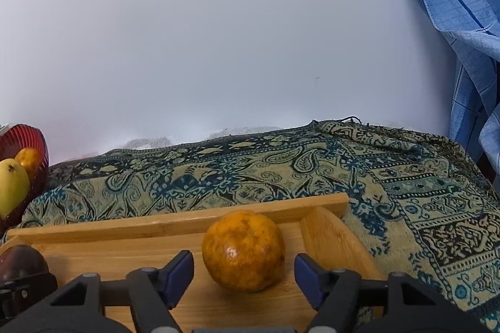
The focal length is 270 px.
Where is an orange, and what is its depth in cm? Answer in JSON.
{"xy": [243, 245], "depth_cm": 15.2}
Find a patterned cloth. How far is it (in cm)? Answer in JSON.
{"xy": [430, 219], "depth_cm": 20.9}
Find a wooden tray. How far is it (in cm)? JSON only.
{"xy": [112, 248], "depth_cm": 21.9}
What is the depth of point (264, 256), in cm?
15.1
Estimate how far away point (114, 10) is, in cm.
34.9
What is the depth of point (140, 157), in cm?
41.0
